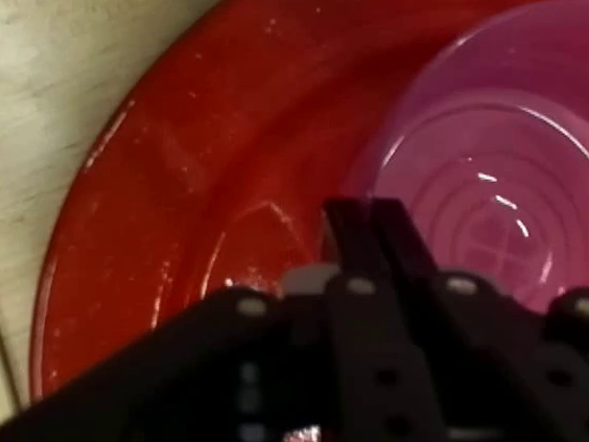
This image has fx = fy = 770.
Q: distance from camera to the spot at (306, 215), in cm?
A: 22.6 cm.
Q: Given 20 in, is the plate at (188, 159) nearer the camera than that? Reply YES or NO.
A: YES.
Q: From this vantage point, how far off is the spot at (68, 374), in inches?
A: 8.1 in.
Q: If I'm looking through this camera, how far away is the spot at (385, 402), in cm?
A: 9.4 cm.
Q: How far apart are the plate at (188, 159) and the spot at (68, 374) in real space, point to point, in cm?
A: 6.7 cm.
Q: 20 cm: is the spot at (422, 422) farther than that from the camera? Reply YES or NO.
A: NO.
